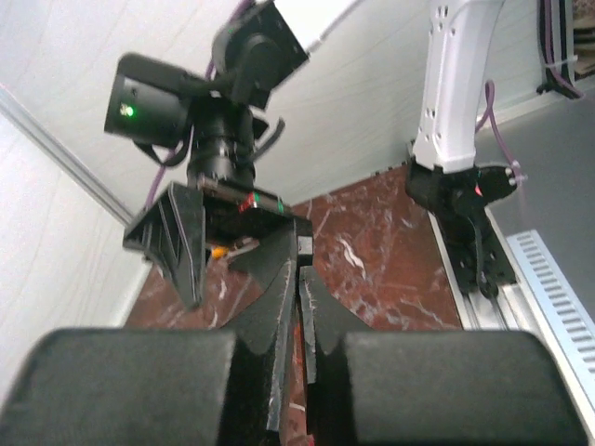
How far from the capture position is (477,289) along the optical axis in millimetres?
470

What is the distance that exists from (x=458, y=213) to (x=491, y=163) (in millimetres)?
227

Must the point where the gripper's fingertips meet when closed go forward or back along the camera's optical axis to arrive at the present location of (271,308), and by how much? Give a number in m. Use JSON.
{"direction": "back", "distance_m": 0.055}

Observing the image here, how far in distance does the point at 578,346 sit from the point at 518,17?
0.539 m

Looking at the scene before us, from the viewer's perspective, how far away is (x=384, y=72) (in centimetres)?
68.7

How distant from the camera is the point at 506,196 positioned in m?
0.547

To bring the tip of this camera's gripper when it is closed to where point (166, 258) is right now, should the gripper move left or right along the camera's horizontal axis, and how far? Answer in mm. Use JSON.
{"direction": "left", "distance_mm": 83}

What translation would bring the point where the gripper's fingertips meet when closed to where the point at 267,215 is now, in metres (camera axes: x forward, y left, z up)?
(0.130, 0.018, 0.025)

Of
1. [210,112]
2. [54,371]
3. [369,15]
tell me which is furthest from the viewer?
[369,15]

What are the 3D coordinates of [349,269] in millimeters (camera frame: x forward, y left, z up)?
(607, -84, -76)

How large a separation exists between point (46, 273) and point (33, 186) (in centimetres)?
19.2

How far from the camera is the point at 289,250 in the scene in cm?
27.3

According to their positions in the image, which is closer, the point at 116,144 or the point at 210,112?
the point at 210,112

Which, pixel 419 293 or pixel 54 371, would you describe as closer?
pixel 54 371

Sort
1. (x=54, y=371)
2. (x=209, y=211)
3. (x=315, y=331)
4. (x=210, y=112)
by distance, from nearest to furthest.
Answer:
(x=54, y=371), (x=315, y=331), (x=209, y=211), (x=210, y=112)

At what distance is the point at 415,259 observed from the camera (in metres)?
0.556

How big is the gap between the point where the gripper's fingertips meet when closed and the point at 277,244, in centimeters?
13.8

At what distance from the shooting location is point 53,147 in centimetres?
82.0

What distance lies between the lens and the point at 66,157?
2.755ft

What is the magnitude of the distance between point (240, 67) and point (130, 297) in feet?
2.541

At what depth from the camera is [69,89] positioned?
74.6cm

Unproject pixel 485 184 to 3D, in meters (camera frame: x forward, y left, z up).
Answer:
(0.569, -0.295, 0.063)

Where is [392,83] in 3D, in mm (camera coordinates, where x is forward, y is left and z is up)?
(698, -182, 273)

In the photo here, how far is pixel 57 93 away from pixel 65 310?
0.455 metres

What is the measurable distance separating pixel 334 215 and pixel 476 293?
32.3cm

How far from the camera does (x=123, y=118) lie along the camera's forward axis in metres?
0.277

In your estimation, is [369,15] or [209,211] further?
[369,15]
